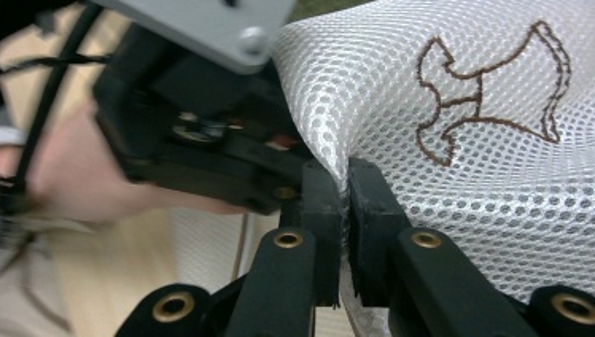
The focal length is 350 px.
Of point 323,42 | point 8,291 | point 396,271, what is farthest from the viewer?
point 8,291

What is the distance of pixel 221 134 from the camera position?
13.1 centimetres

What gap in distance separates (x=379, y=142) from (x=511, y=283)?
7.4 cm

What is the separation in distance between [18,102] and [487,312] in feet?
1.491

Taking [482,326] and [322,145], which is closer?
[482,326]

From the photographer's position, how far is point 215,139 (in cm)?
12.9

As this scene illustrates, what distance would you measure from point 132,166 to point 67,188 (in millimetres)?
70

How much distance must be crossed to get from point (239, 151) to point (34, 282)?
27.5 centimetres

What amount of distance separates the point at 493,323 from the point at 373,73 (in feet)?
0.324

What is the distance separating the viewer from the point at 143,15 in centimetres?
8.4

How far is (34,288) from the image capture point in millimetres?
291

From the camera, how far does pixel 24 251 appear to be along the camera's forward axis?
12.17 inches

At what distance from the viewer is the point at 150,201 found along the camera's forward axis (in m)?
0.158

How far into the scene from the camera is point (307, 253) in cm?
6.7

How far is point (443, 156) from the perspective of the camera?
15.4 centimetres

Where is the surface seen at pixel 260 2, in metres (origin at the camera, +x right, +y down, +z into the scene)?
(-0.010, -0.046, 0.096)

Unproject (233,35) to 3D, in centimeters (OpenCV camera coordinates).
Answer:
(-1.7, -3.5, 9.2)

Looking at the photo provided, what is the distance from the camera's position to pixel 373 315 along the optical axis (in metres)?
0.093

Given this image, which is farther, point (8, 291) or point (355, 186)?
point (8, 291)

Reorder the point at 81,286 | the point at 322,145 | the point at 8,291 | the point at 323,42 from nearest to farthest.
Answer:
the point at 322,145, the point at 323,42, the point at 81,286, the point at 8,291

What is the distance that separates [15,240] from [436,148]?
36.3 cm

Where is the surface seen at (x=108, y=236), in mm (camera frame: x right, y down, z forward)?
(-144, 52, 267)

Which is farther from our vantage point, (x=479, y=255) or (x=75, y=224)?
(x=75, y=224)
